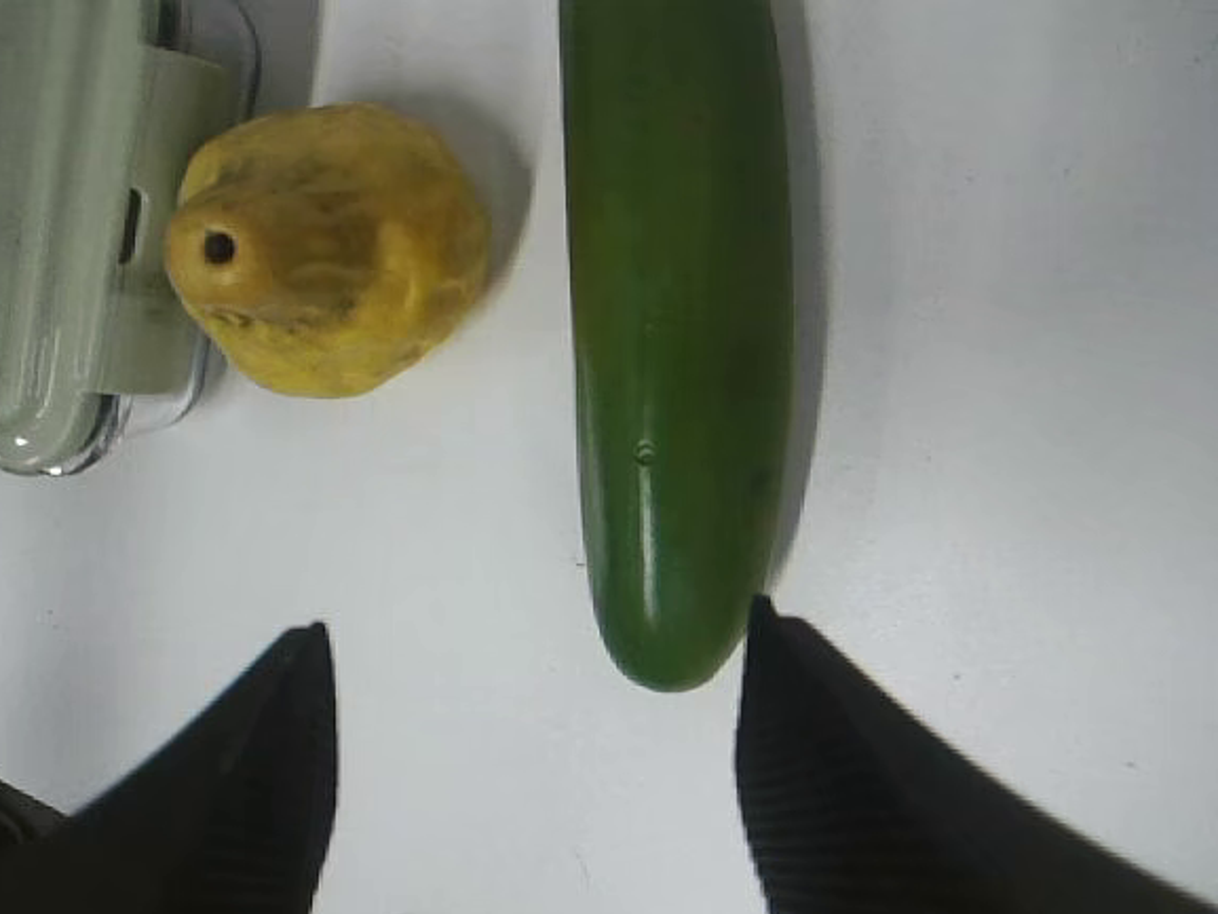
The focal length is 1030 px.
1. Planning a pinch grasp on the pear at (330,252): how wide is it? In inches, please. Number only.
2.8
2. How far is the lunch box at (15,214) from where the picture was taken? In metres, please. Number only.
0.255
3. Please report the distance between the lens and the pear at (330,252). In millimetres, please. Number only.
210
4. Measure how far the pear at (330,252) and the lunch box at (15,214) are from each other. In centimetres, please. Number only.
9.9
